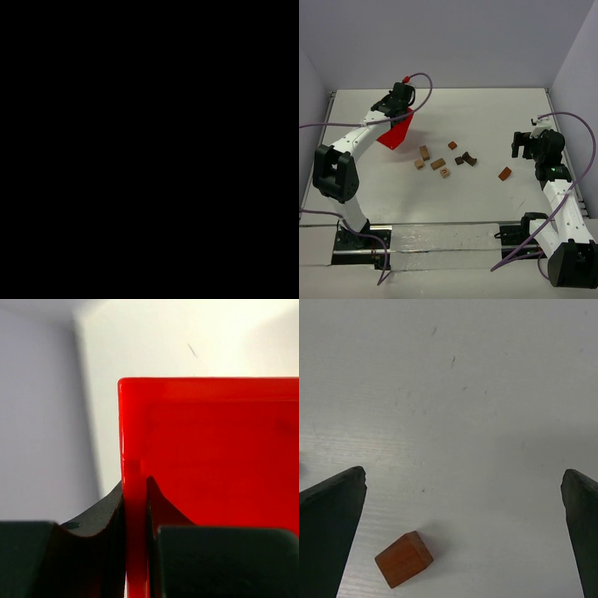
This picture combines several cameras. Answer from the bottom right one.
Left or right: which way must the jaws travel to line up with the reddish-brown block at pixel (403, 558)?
left
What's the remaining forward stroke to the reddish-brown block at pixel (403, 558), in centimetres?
1.3 centimetres
